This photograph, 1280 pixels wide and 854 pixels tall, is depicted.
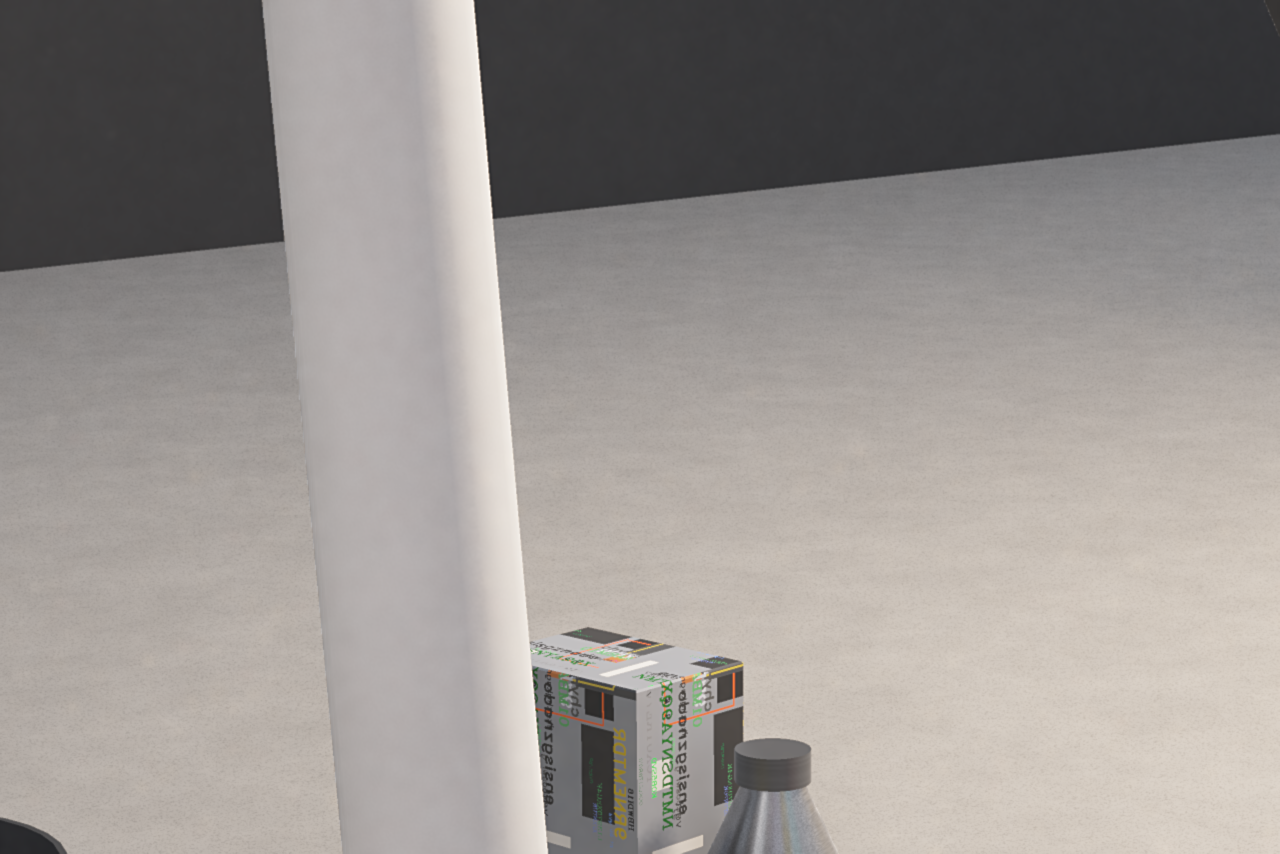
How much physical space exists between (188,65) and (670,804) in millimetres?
2871

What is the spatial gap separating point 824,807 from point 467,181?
87.7 centimetres

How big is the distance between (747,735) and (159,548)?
65.0cm

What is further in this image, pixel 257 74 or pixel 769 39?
pixel 769 39

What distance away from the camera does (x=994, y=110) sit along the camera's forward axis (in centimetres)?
504.9

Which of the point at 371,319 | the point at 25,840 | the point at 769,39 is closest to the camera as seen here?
the point at 371,319

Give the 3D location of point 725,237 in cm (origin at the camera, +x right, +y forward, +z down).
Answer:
(11.3, 411.6, -25.0)

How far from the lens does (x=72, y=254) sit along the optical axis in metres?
3.890

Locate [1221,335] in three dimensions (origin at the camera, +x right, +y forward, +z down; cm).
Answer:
(60.2, 323.5, -9.5)

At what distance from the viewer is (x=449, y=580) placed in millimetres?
805

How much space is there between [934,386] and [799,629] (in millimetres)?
957

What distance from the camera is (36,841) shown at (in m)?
1.288

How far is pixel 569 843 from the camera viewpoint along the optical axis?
1244mm

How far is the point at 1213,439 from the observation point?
265.6 cm

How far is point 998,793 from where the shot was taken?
165.3 centimetres

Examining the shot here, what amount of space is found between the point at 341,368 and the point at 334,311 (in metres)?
0.015

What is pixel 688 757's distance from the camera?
1.233 meters

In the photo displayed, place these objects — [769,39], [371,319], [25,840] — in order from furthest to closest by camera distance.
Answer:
[769,39] → [25,840] → [371,319]

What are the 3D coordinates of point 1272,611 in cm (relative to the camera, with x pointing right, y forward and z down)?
(41.5, 204.8, 12.1)

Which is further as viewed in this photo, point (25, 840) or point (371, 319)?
point (25, 840)

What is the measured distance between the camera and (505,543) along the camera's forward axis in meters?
0.818

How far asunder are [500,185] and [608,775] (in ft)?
10.402
